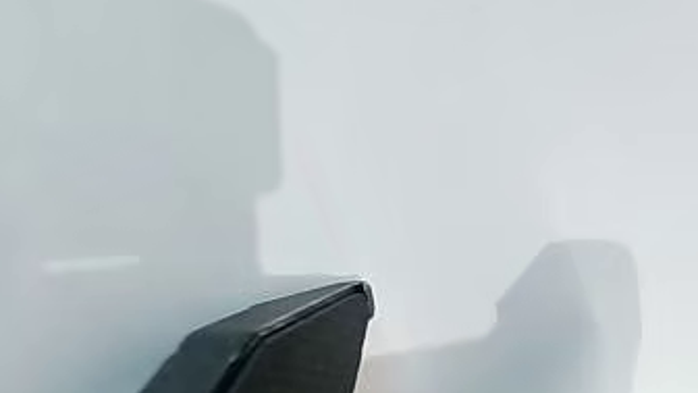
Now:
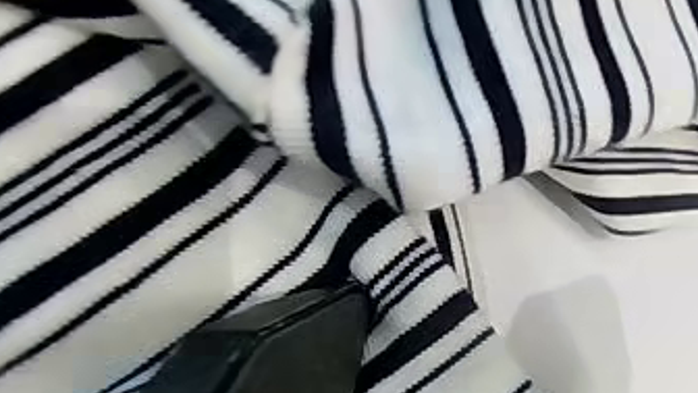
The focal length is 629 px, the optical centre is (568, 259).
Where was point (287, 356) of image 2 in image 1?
on the gripper
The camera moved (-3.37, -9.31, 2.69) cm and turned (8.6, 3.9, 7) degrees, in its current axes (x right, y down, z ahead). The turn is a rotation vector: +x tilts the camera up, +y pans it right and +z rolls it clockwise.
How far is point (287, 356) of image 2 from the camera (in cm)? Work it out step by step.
Match in image 1: it moves with the camera, so can't triangulate
Depth by eye: about 7.3 cm
